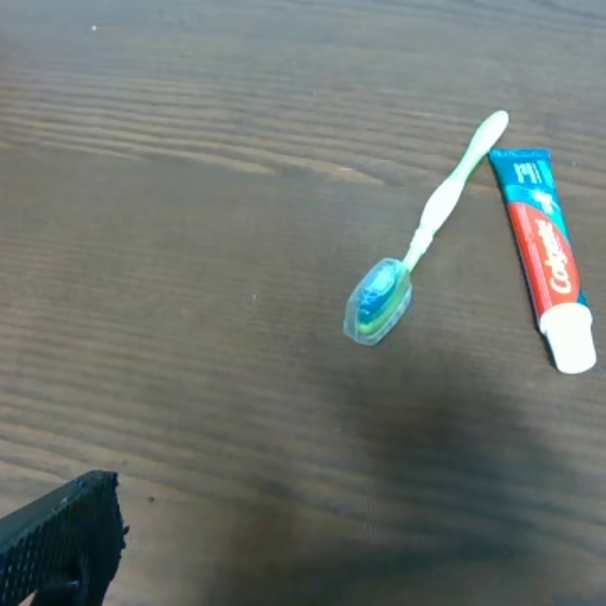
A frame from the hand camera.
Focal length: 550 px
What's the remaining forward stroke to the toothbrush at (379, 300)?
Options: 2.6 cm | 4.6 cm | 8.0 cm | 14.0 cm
14.0 cm
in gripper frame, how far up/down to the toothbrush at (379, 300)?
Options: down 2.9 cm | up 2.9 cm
down 2.9 cm
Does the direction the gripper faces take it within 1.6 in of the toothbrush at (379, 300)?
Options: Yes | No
Yes
